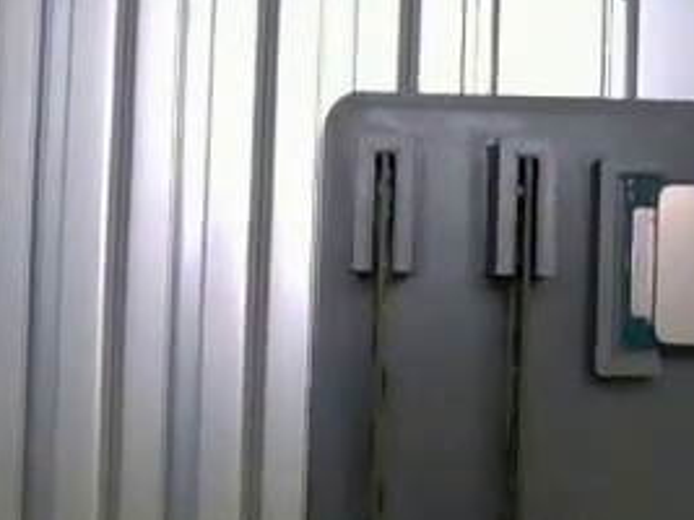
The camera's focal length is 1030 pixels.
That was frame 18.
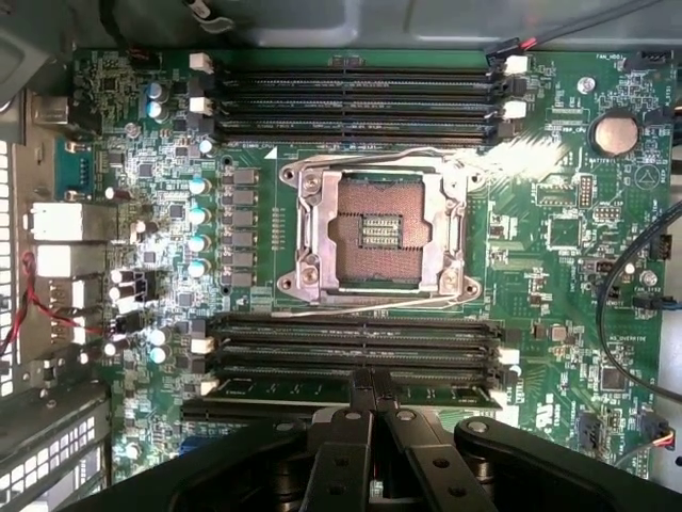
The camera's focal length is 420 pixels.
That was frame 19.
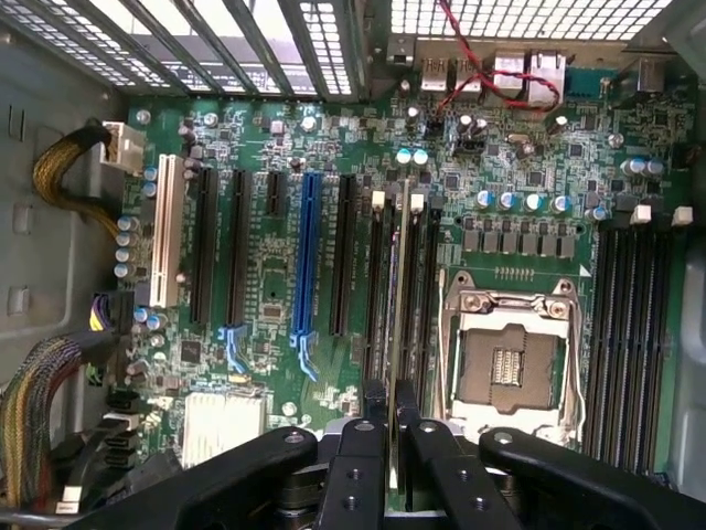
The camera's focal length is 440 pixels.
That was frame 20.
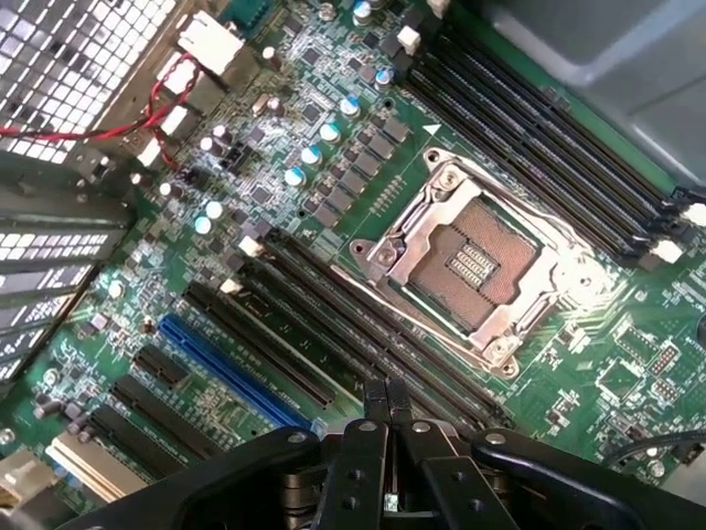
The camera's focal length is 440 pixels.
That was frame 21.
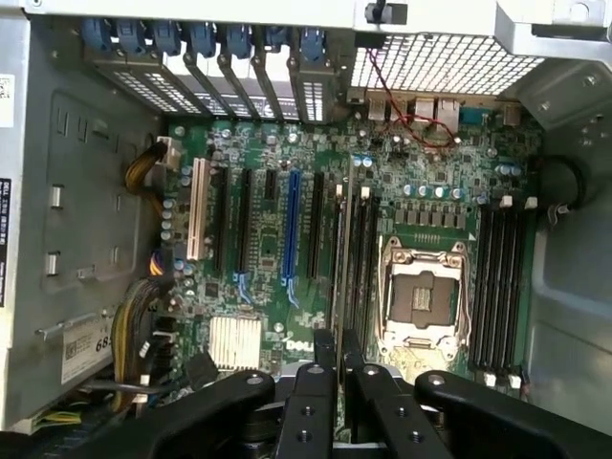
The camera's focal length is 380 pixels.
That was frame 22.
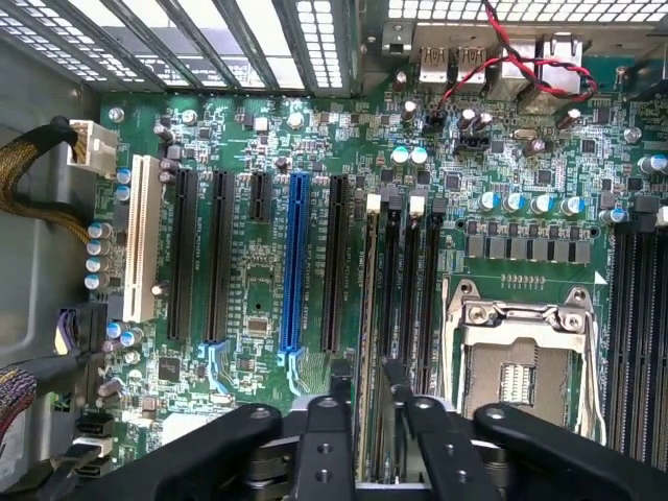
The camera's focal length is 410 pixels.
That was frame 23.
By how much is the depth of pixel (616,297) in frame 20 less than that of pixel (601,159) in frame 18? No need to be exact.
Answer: 4cm
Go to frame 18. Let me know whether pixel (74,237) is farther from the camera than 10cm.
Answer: yep
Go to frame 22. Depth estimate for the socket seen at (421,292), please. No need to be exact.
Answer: roughly 32cm
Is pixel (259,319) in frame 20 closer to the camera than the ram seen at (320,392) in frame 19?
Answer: nope
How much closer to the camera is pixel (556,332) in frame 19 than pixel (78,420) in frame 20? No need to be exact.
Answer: 4cm
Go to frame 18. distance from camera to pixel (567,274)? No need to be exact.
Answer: roughly 28cm
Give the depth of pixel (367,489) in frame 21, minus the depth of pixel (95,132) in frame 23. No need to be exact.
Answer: -12cm
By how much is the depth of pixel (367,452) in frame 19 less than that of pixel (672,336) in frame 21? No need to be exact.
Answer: 12cm
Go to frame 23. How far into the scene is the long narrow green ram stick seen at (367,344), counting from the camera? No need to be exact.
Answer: roughly 21cm
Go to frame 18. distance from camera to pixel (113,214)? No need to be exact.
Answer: roughly 29cm
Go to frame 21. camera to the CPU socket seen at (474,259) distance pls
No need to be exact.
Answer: roughly 21cm
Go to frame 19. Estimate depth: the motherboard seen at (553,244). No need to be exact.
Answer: roughly 21cm
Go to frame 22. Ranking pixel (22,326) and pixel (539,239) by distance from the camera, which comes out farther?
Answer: pixel (539,239)
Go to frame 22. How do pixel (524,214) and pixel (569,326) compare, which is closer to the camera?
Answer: pixel (569,326)
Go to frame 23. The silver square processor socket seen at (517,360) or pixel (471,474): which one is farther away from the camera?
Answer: the silver square processor socket seen at (517,360)
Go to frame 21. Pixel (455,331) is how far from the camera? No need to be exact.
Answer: roughly 21cm
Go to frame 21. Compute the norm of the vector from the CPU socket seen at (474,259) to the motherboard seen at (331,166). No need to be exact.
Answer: roughly 8cm
